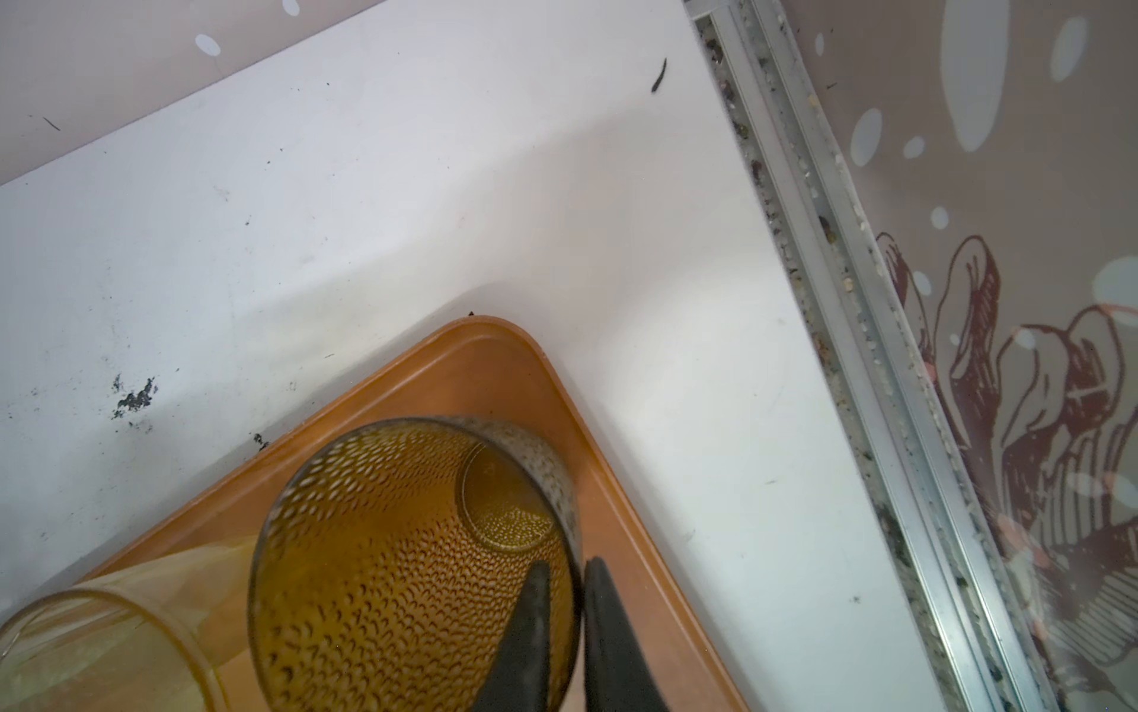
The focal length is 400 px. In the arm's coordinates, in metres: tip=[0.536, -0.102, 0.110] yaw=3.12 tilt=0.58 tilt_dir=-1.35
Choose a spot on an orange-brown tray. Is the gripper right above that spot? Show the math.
Orange-brown tray: at (476, 369)
Spot straight below the gripper: (593, 488)
Error right in the picture ~ -0.055 m
Error up in the picture ~ 0.050 m
Picture right, in the arm's axes = (cos(yaw), sin(yaw)) = (cos(3.12), sin(3.12)) = (-1.000, 0.022)
Picture up, in the arm's axes = (-sin(yaw), cos(yaw)) = (-0.022, -1.000)
Move = error right * picture right + error up * picture up = -0.055 * (-1.000, 0.022) + 0.050 * (-0.022, -1.000) = (0.054, -0.051) m
Target = tip + move = (0.536, -0.102) + (0.054, -0.051) = (0.590, -0.153) m
Length of the move = sqrt(0.054**2 + (-0.051)**2) = 0.074 m
Lined up (within 0.02 m)? 0.074 >= 0.02, so no
